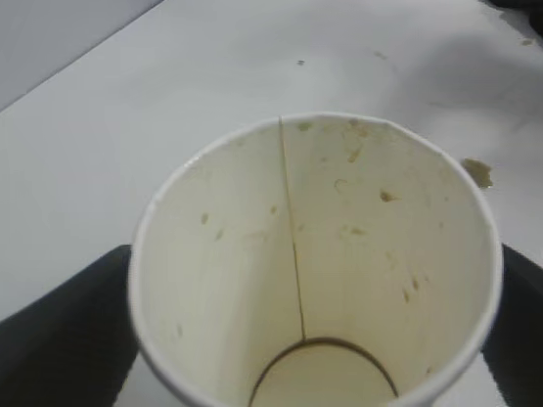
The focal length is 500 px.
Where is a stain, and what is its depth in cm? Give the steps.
Location: (476, 167)
Opposite edges: (469, 158), (491, 185)
Size in the image = sqrt((491 - 469)^2 + (185 - 158)^2) = 35 px
Real size: about 2.0 cm
Depth = focal length * real size / size in the image = 500 * 2.0 / 35 = 28.6 cm
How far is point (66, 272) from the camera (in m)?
0.266
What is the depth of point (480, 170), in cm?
30.2
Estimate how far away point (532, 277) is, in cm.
10.0
